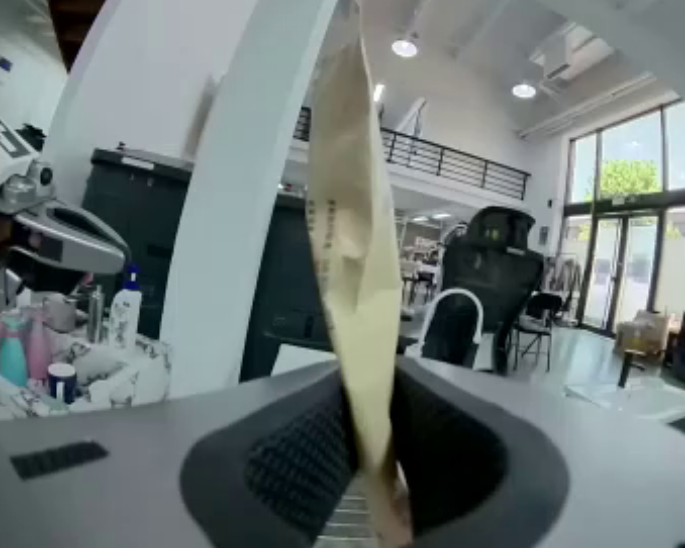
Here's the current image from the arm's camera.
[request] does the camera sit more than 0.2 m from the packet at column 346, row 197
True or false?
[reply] false
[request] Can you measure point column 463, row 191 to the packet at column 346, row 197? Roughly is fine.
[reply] about 7.4 m
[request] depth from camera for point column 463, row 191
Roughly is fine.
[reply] about 6.6 m
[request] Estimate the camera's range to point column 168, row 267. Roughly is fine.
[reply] about 1.1 m
